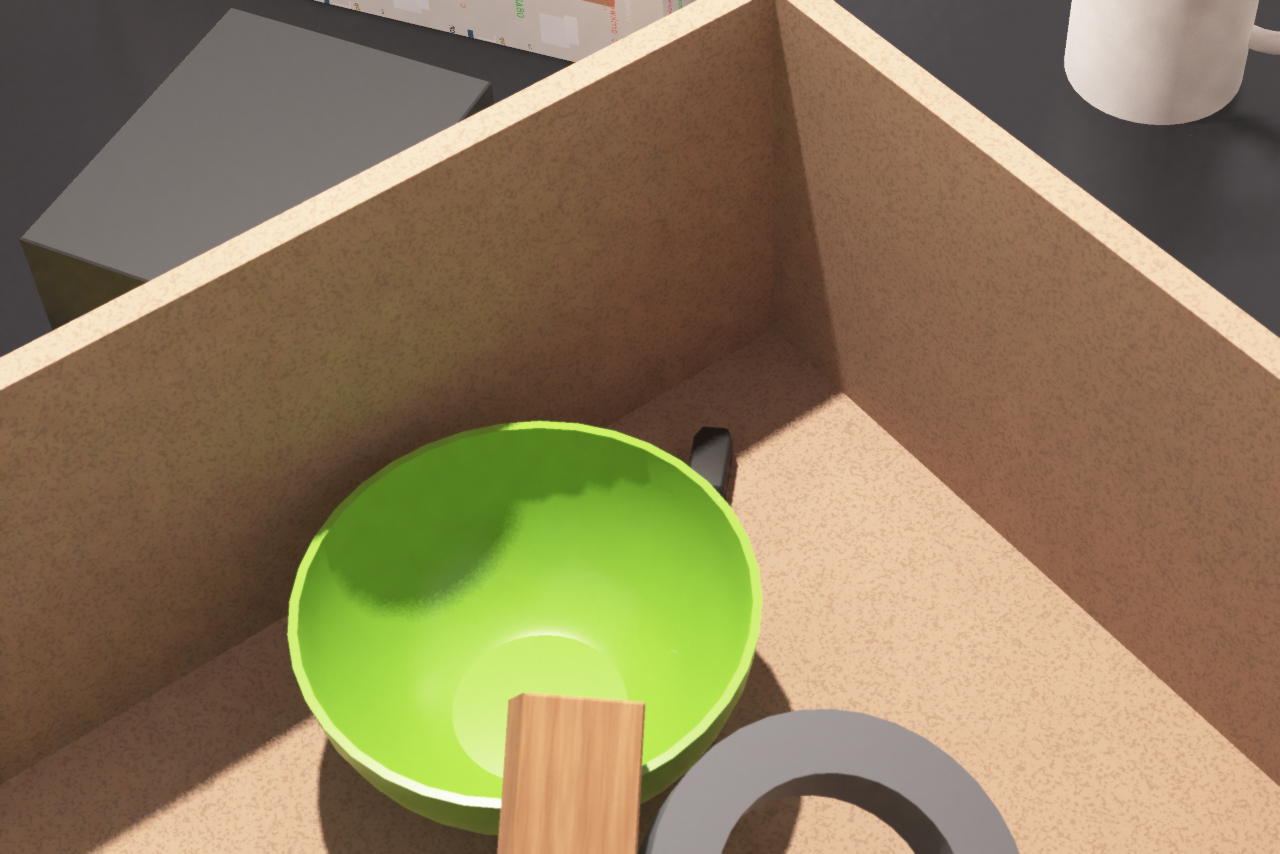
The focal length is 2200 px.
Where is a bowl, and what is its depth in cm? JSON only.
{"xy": [520, 607], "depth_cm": 77.5}
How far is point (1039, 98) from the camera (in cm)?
95.1
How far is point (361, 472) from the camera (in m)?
0.762
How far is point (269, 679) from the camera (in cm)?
76.8
